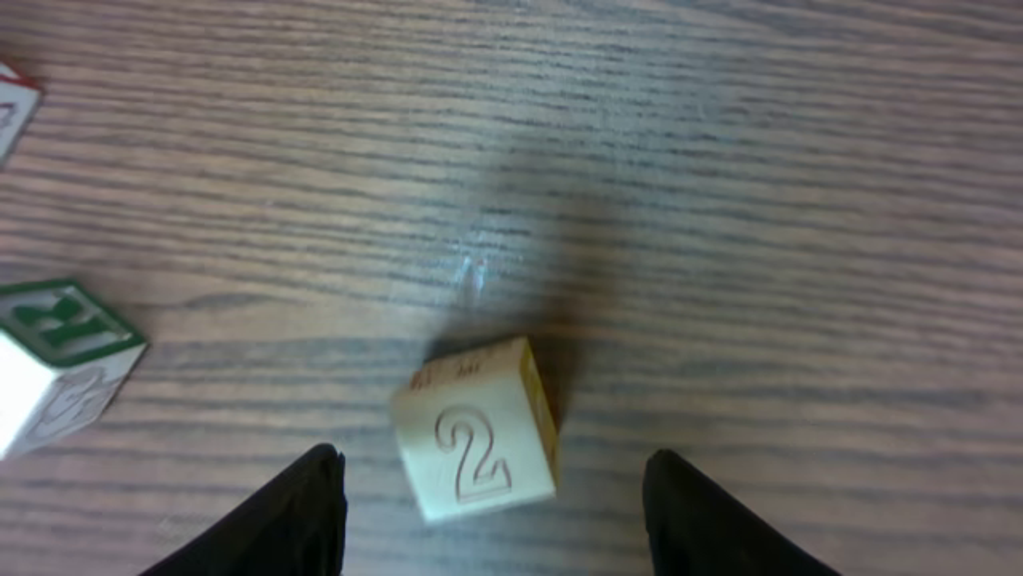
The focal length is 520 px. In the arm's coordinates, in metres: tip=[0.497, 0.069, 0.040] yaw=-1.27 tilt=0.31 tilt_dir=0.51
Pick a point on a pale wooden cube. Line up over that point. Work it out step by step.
Pale wooden cube: pixel (72, 349)
Spot straight below the gripper: (510, 445)
Gap right in the picture: about -0.109 m
Gap up in the picture: about 0.014 m
Picture right, in the arm's axes = (cos(yaw), sin(yaw)) = (cos(-1.27), sin(-1.27)) = (0.296, -0.955)
Picture up, in the arm's axes = (-sin(yaw), cos(yaw)) = (0.955, 0.296)
Move = gap right * picture right + gap up * picture up = -0.109 * (0.296, -0.955) + 0.014 * (0.955, 0.296) = (-0.019, 0.108) m
New position = tip + move = (0.497, 0.069) + (-0.019, 0.108) = (0.478, 0.177) m
Distance to move = sqrt((-0.019)^2 + 0.108^2) = 0.110 m
Lined up before moving (within 0.02 m)? 0.110 >= 0.02, so no
